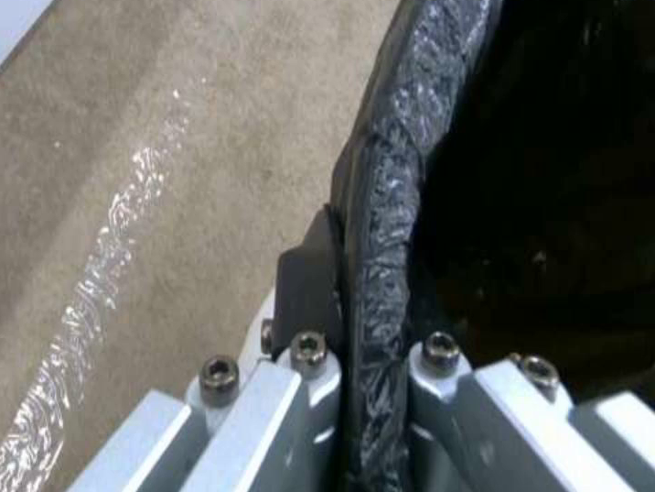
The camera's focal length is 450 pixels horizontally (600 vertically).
> Checking: how far is point 117,69 from my camera right now (inches)?
23.3 inches
> From the viewpoint of this shot, is point 138,25 under 10 inches away? Write 1 for yes and 0 for no.
0
> Of the two, point 167,70 and point 85,384, which is closest to the camera?
Point 85,384
